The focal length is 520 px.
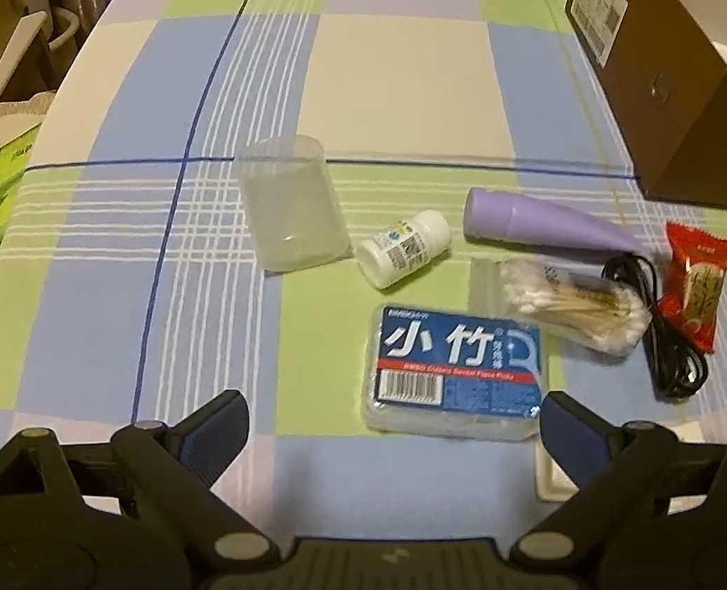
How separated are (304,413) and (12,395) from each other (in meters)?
0.167

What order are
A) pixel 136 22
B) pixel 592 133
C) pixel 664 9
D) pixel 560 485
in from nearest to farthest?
pixel 560 485
pixel 664 9
pixel 592 133
pixel 136 22

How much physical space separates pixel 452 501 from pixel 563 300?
11.0 cm

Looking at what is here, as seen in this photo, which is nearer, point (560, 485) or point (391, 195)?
point (560, 485)

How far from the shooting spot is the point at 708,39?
0.225 metres

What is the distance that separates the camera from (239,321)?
268 mm

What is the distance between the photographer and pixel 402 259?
0.264m

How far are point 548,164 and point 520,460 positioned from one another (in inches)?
7.92

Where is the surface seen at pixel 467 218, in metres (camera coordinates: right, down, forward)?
(0.059, -0.043, 0.289)

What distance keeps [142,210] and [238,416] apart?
0.211 m

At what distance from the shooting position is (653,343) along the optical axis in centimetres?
25.6

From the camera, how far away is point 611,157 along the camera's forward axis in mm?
337

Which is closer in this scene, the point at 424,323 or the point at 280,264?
the point at 424,323

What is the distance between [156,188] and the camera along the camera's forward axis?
30.7cm

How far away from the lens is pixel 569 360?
26.3 cm

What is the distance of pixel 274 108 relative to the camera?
1.125 feet

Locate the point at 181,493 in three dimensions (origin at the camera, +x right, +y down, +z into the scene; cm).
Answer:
(-2.9, 3.1, 7.5)
